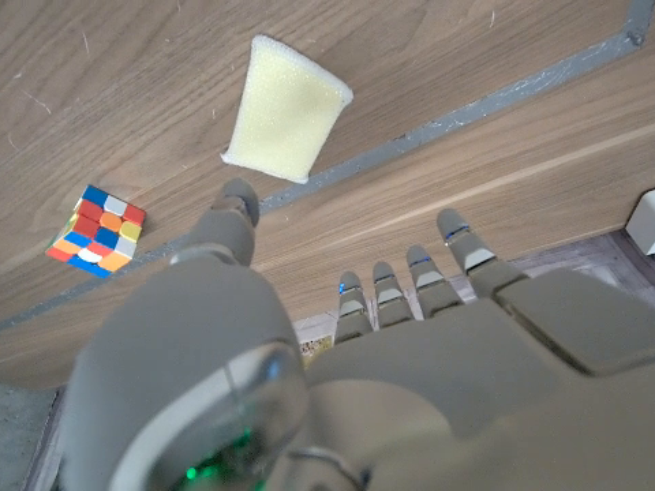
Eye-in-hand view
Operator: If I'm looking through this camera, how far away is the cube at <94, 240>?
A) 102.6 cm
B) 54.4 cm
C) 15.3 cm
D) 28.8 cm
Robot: D
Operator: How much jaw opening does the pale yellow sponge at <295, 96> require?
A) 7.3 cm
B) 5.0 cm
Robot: A
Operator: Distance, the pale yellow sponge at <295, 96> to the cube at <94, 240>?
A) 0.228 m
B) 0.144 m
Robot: A
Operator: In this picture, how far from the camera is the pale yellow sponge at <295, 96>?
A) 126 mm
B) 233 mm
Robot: B
